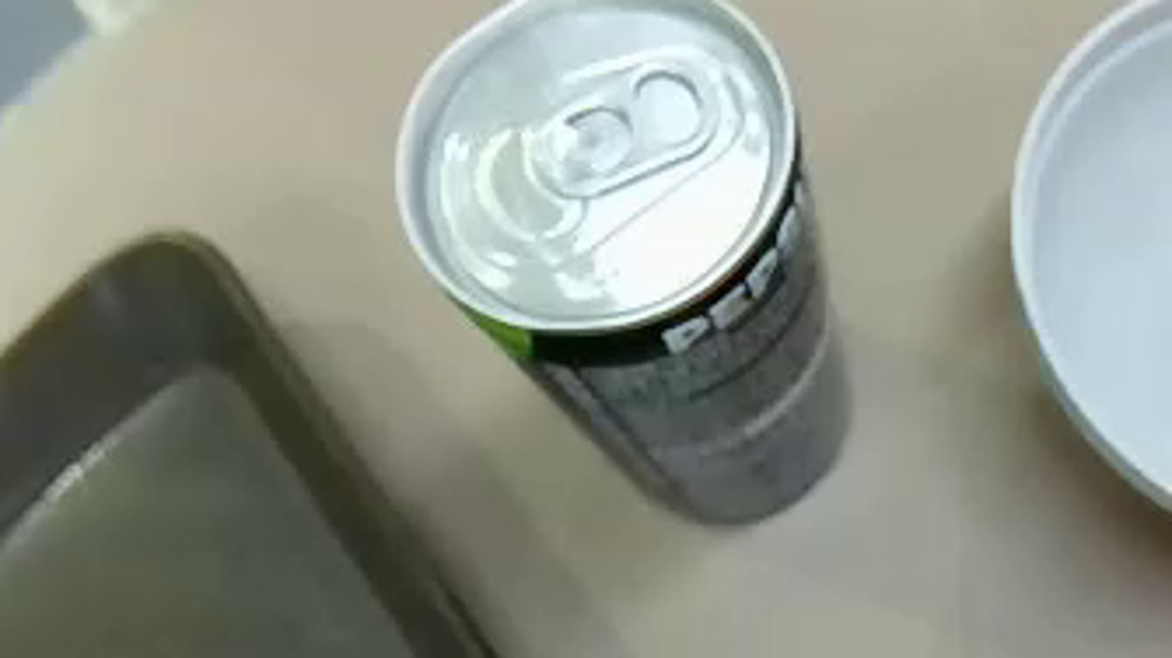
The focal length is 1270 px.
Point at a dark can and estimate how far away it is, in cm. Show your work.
Pixel: (606, 197)
Edges: (529, 369), (794, 99)
Span in the image = √((794 − 529)² + (369 − 99)²) = 378 px
True span ≈ 4.6 cm
Depth = focal length × true span ÷ span in the image = 1270 × 4.6 ÷ 378 = 15.5 cm
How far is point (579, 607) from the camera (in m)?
0.25
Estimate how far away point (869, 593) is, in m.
0.24
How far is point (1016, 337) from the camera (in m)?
0.25
